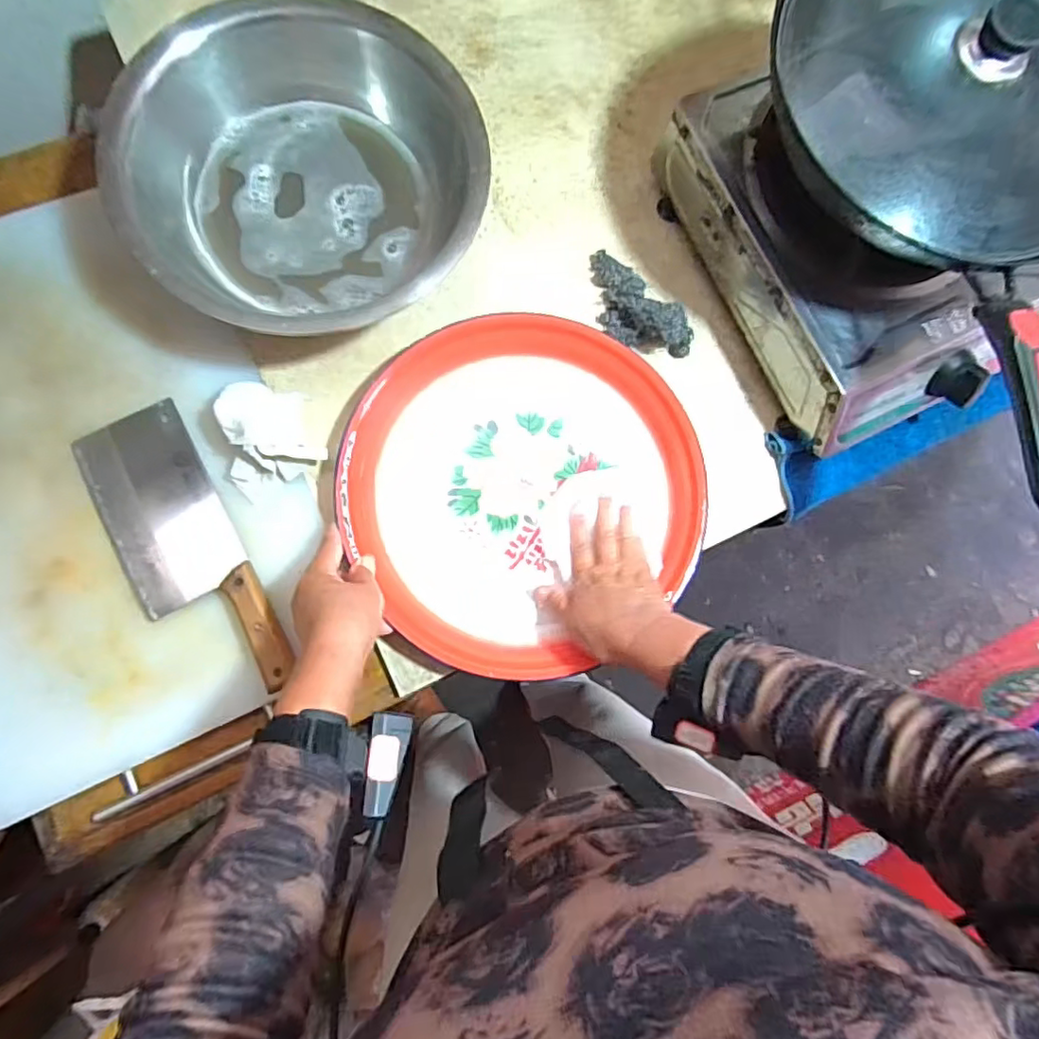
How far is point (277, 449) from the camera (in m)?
0.54
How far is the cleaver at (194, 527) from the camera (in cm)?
55.2
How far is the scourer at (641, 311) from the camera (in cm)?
63.1
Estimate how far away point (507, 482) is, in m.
0.56
